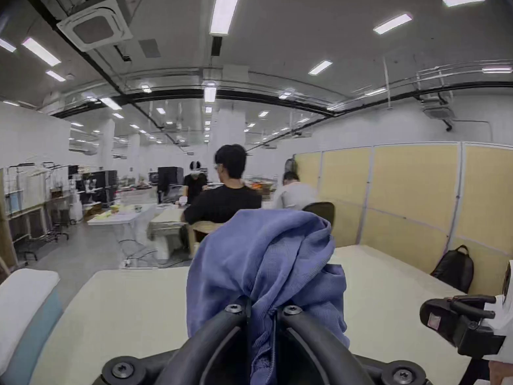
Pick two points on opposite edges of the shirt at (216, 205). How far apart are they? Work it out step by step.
Real size ≈ 53.2 cm
Edge pixels: (184, 215), (259, 193)
Apparent size = sqrt((259 - 184)^2 + (215 - 193)^2) = 78 px
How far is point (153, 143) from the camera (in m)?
6.659
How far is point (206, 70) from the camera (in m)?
4.512
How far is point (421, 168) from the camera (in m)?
1.180
